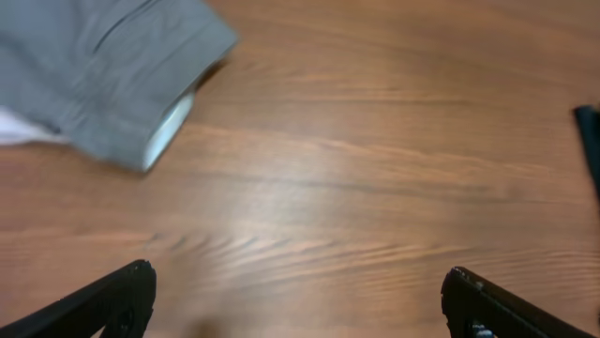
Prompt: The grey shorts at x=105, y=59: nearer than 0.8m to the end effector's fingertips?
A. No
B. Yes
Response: B. Yes

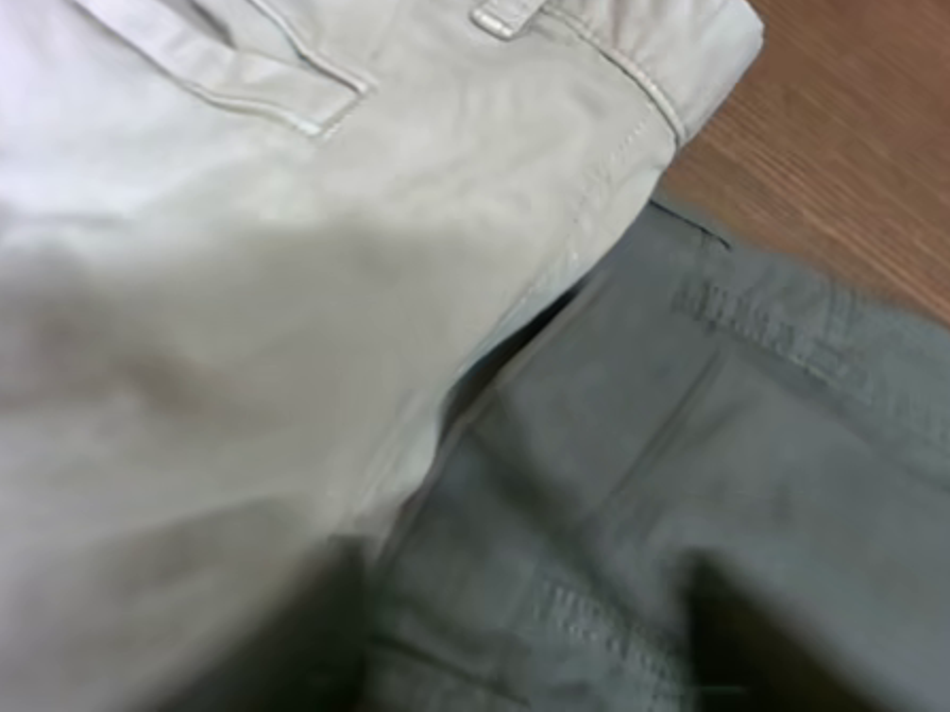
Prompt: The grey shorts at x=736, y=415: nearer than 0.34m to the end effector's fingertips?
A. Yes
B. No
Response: A. Yes

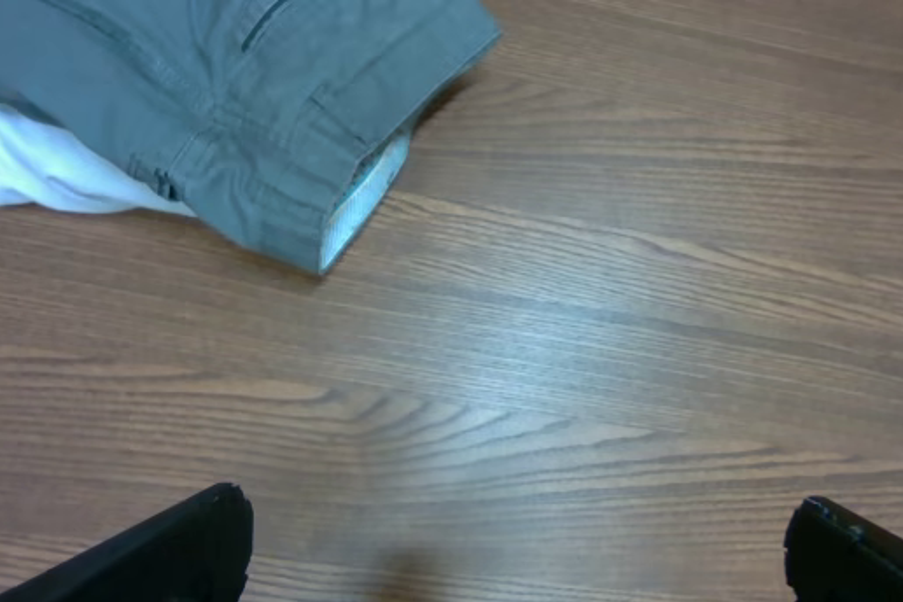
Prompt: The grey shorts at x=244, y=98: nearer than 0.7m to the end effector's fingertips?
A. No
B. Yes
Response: B. Yes

